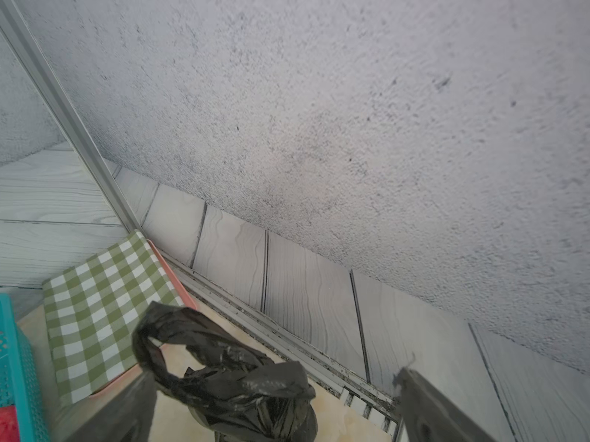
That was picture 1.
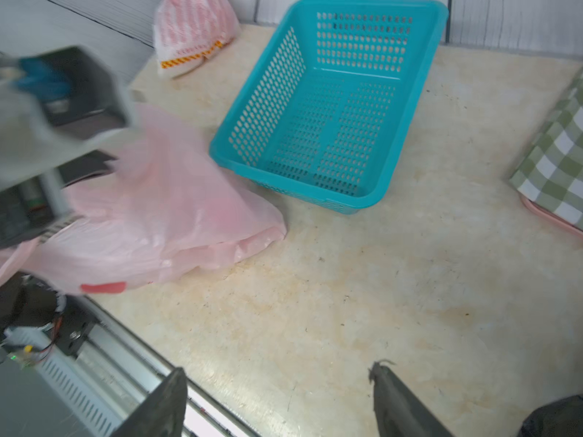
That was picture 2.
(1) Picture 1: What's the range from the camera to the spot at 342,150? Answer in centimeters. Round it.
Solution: 24
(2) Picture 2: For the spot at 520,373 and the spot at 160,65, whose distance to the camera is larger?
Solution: spot at 160,65
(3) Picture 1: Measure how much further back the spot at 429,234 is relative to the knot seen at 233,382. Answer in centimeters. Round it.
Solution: 14
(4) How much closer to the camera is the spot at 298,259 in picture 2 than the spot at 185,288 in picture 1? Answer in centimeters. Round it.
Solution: 13
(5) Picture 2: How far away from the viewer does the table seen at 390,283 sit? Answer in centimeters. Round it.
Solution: 34
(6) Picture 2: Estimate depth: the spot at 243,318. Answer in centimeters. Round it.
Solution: 36
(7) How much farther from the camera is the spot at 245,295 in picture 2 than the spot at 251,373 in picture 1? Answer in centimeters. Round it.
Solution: 25
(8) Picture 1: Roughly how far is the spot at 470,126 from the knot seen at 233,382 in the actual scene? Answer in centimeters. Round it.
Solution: 22
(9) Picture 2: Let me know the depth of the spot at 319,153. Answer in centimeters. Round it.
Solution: 43
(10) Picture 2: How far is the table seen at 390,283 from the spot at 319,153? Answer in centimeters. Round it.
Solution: 23
